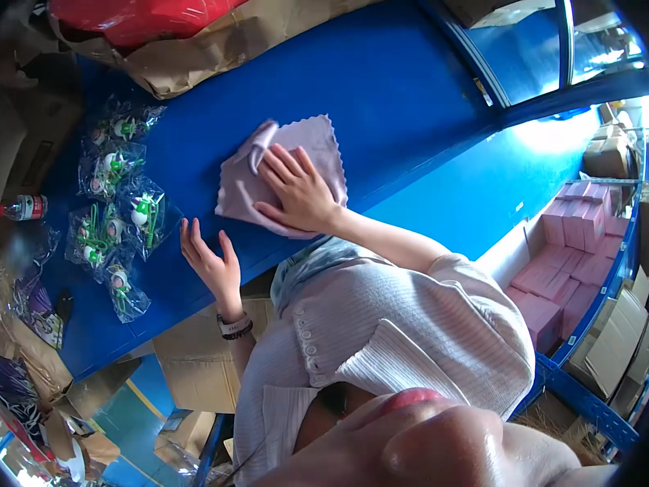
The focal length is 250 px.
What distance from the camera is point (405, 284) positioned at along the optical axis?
0.801 ft

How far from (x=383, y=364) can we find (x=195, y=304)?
0.35 metres

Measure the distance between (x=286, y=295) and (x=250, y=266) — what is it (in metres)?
0.10

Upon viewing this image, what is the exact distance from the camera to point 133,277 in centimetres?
37.6

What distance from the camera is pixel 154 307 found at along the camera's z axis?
38.8cm

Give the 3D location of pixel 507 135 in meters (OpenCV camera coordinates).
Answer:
(1.694, -0.974, 1.658)

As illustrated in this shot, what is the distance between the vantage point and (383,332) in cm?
20.6

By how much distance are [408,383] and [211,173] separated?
423mm

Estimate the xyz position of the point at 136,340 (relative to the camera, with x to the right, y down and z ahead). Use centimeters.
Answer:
(-41.0, 21.5, 40.1)

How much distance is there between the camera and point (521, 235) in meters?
1.65

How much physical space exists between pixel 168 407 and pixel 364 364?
2.29 metres

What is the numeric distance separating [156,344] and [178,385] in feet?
0.60

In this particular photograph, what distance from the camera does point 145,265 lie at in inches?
14.72

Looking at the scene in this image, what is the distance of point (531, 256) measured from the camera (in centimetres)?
169.9

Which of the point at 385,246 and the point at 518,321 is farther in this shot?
the point at 385,246

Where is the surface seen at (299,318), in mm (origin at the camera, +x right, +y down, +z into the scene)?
(-28, 84, 271)

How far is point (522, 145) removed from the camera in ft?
5.45

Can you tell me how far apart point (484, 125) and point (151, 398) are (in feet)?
8.34

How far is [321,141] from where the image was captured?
0.38 meters
